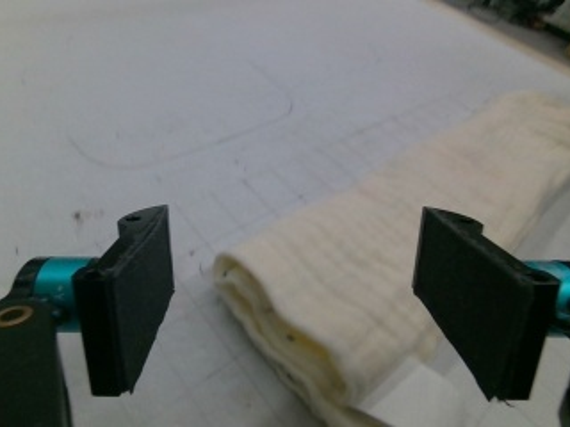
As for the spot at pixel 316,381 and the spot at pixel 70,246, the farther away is the spot at pixel 70,246.
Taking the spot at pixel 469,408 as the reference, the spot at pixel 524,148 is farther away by 10.7 cm.
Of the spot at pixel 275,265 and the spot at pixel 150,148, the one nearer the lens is the spot at pixel 275,265.
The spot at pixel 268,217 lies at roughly 19.1 cm from the camera.
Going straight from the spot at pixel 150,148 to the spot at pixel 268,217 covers 7.5 cm.
